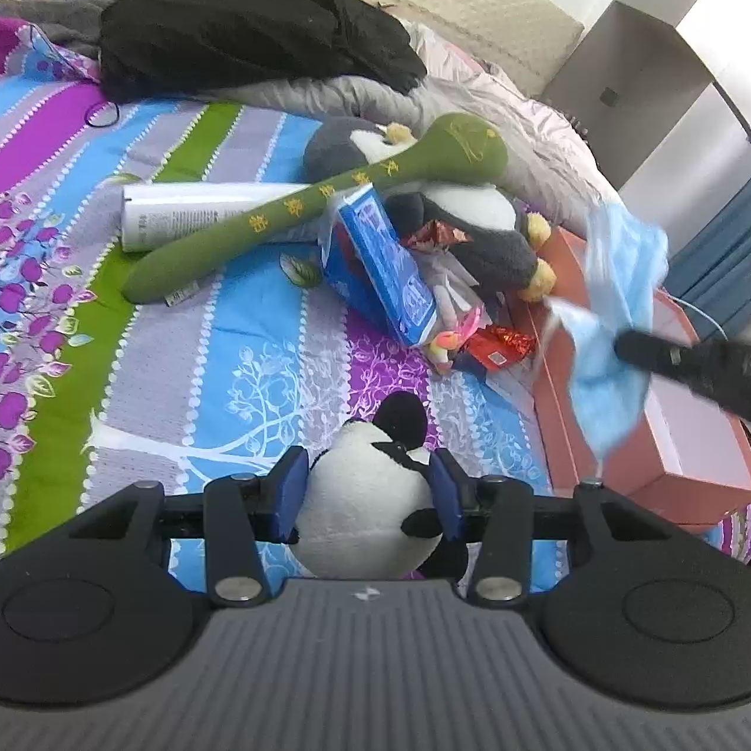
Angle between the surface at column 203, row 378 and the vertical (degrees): 90
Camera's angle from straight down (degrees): 43
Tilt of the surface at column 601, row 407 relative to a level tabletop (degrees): 57
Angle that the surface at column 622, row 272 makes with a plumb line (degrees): 63
